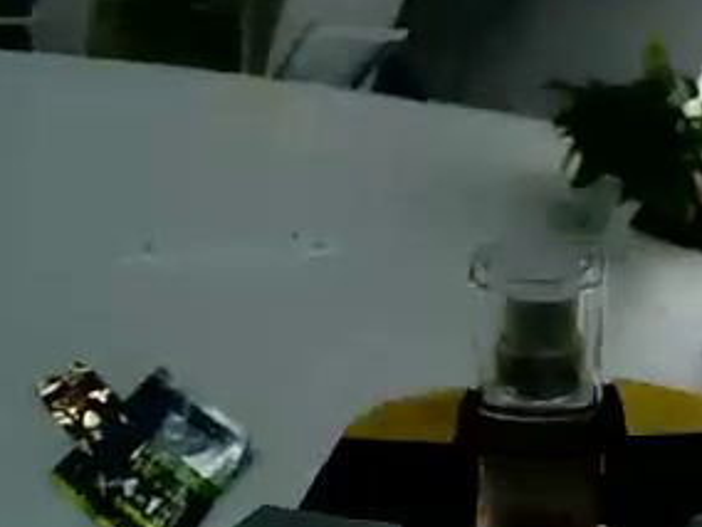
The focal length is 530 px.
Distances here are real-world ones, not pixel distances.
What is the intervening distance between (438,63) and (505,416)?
10.811 ft

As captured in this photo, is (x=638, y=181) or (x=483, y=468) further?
(x=638, y=181)

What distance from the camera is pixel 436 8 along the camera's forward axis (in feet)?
9.987

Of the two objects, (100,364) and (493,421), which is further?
(100,364)

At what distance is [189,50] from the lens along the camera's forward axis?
3.305m

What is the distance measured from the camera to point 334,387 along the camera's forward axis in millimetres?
508

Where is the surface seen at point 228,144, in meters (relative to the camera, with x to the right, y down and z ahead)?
(-0.208, -0.183, 0.838)

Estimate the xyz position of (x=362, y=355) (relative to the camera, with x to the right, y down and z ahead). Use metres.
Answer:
(0.009, 0.097, 0.556)

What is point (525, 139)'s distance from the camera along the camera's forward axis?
132.2 cm

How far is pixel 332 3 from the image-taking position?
2545mm

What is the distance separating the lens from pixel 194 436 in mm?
419

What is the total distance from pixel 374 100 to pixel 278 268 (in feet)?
2.358

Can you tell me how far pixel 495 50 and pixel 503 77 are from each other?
0.174 meters

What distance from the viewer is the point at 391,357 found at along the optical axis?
1.841ft

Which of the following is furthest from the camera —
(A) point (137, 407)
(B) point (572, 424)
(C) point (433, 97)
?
(C) point (433, 97)

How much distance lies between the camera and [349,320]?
0.592 m

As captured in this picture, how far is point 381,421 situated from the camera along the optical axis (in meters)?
0.104

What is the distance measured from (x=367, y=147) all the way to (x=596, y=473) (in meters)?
0.929

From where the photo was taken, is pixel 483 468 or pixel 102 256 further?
pixel 102 256

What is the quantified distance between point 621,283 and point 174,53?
3.274m

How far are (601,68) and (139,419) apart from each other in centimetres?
257.2

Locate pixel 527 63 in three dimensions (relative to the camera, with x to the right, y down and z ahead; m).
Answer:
(0.940, -1.091, 2.590)

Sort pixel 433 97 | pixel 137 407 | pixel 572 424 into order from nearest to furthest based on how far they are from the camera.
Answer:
pixel 572 424, pixel 137 407, pixel 433 97
